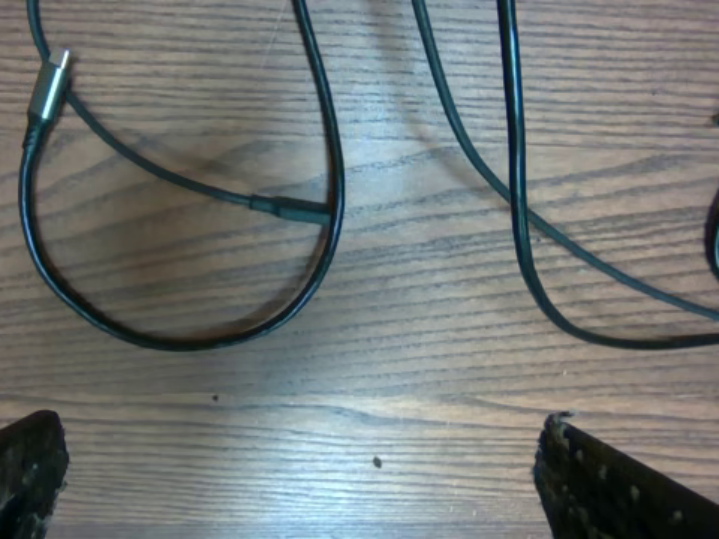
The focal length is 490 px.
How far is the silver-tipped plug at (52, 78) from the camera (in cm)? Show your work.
Real span ~ 2.8 cm
Edges: (40, 118), (61, 50)
Span in pixels = sqrt((61 - 40)**2 + (118 - 50)**2) = 71 px
Depth = focal length * real span / span in pixels = 490 * 2.8 / 71 = 19.3 cm
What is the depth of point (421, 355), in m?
0.235
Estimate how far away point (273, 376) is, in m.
0.234
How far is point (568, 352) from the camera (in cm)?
23.7
